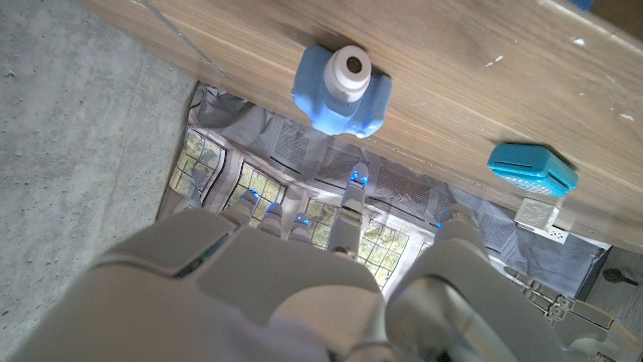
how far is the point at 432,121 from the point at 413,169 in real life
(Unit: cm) 59
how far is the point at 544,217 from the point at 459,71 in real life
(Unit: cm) 51
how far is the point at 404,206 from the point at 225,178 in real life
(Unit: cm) 64
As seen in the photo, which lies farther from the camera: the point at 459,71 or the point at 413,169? point at 413,169
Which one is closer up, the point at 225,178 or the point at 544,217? point at 544,217
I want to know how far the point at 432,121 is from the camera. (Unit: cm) 26
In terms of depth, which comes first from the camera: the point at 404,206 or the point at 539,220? point at 539,220
